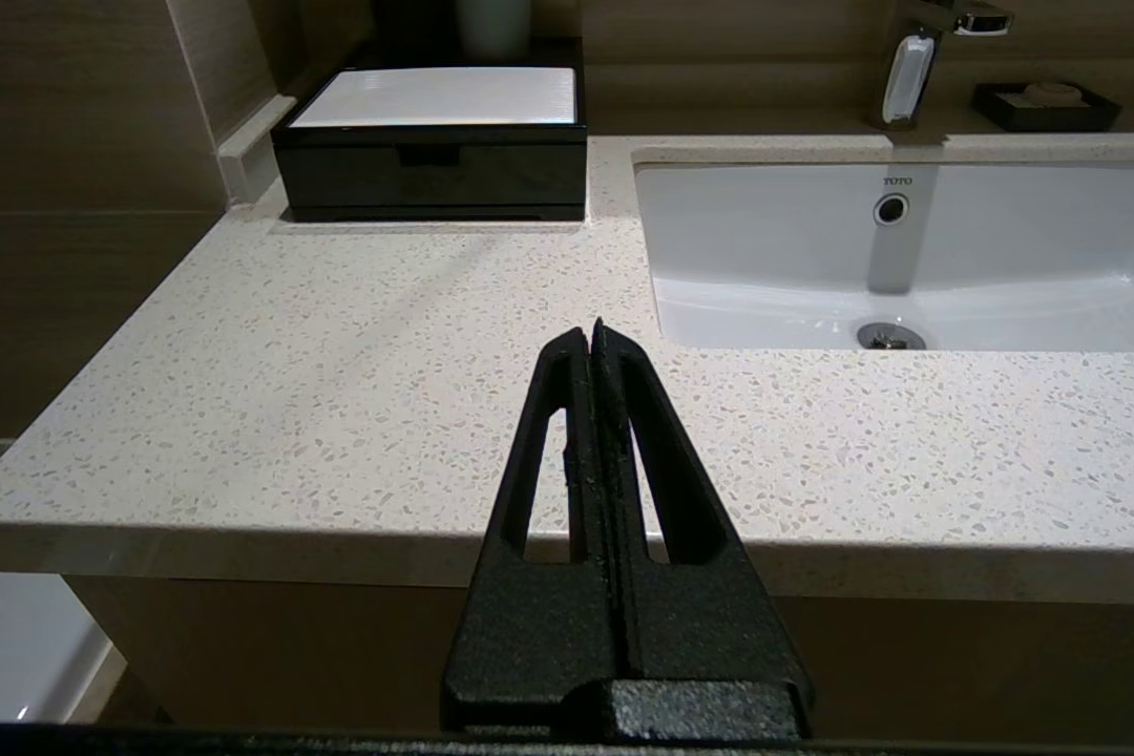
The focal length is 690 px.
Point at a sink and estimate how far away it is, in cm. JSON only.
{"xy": [1100, 242], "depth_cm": 61.0}
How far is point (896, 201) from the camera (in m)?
0.618
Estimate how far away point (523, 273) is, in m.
0.445
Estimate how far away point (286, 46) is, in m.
0.633
